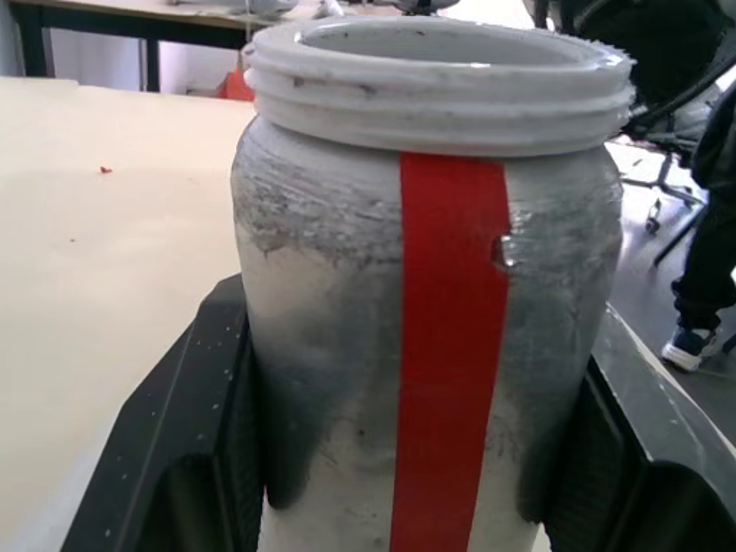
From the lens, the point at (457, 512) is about 0.070 metres away.
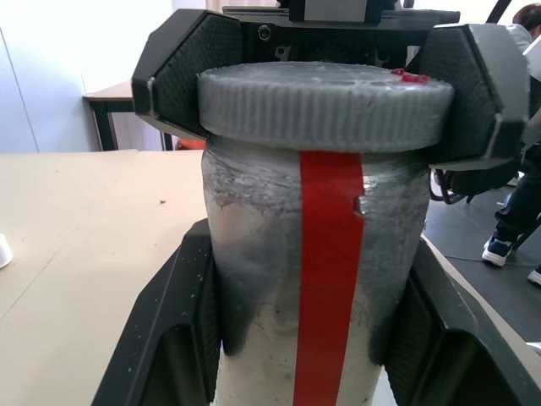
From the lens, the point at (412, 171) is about 0.060 metres away.
